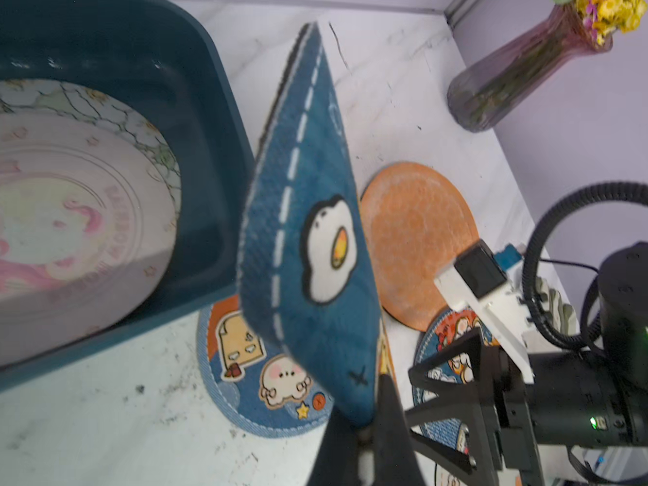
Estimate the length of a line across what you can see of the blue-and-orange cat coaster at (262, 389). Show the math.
Physical size ≈ 13.7 cm
Edges: (198, 321), (302, 432)
Size in pixels = sqrt((302 - 198)^2 + (432 - 321)^2) = 152 px
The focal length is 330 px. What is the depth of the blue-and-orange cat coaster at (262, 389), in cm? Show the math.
Distance from the camera = focal length * physical size / size in pixels = 330 * 13.7 / 152 = 29.7 cm
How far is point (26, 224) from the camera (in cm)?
23.7
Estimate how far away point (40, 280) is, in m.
0.23
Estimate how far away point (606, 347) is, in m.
0.21
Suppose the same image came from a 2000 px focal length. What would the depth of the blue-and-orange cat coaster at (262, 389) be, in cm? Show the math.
Distance from the camera = focal length * physical size / size in pixels = 2000 * 13.7 / 152 = 180.3 cm
